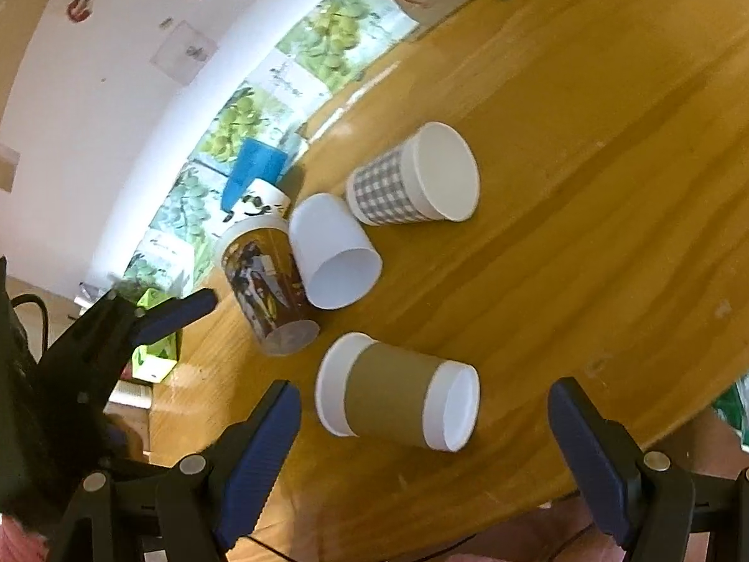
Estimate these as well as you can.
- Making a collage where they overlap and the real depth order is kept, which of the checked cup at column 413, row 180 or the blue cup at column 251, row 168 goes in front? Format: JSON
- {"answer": "the checked cup"}
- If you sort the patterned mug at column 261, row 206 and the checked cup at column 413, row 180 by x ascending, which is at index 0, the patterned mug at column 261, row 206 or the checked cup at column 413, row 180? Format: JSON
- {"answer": "the patterned mug"}
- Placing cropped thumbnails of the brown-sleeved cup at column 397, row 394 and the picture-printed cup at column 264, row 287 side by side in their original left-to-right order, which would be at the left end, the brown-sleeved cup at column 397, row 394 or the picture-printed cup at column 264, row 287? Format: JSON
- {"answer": "the picture-printed cup"}
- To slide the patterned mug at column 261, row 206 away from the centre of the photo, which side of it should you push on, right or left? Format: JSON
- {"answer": "right"}
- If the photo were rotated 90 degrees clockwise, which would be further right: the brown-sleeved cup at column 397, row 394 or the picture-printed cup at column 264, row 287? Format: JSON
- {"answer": "the picture-printed cup"}
